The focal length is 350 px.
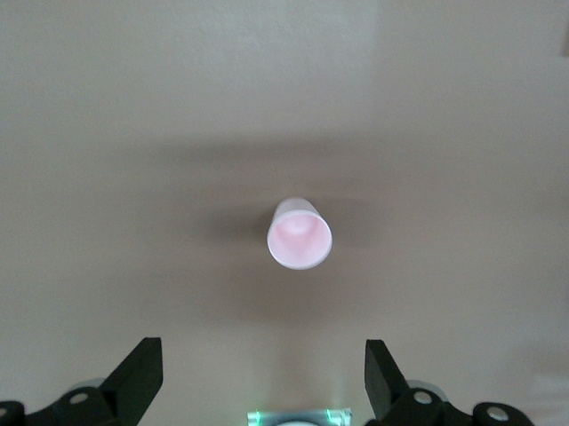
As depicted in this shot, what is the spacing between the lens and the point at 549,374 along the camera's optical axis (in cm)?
64.4

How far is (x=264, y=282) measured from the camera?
531 mm

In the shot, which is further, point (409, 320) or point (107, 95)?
point (409, 320)

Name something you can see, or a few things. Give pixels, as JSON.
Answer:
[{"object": "pink cup", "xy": [299, 233]}]

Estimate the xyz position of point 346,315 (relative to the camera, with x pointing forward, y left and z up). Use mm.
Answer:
(564, -97, -162)

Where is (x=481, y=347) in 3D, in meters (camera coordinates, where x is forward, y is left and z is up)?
(0.609, -0.346, -0.233)

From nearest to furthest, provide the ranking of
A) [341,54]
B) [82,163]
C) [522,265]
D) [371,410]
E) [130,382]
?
[130,382] → [341,54] → [82,163] → [522,265] → [371,410]

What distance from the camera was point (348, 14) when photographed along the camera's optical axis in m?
0.396

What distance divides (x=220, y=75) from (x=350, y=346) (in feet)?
1.548

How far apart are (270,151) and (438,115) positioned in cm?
22.4

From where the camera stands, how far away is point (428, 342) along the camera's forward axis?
1.960 feet

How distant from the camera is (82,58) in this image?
1.303 ft

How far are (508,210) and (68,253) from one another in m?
0.645

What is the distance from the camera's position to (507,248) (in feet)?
1.741

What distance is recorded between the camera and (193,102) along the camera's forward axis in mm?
423

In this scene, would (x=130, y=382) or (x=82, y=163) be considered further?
(x=82, y=163)

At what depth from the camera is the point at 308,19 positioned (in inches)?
15.57

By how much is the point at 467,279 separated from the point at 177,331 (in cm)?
47.5
